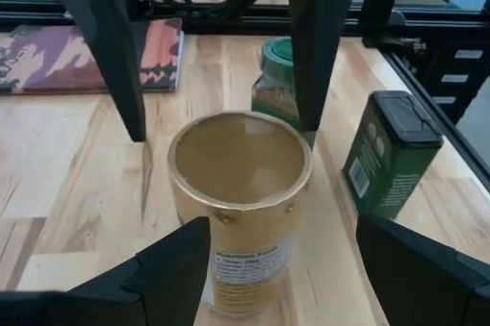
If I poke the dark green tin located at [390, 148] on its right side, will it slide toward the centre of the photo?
yes
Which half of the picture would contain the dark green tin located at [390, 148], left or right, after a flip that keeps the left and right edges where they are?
right
